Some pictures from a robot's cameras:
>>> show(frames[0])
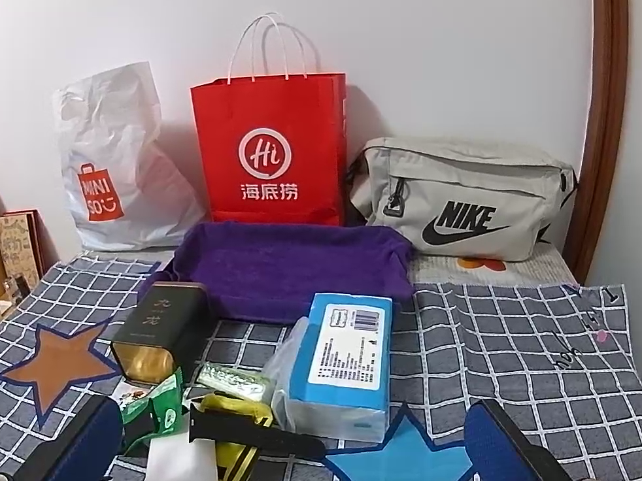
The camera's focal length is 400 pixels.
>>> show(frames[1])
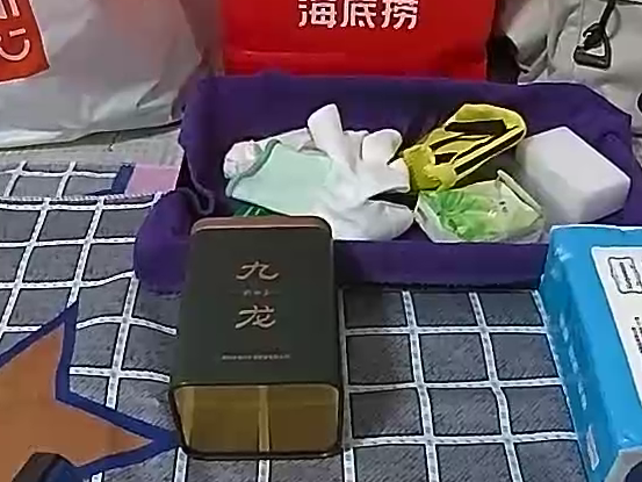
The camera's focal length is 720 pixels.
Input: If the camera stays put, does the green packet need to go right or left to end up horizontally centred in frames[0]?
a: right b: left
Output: a
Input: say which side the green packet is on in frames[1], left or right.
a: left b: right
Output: b
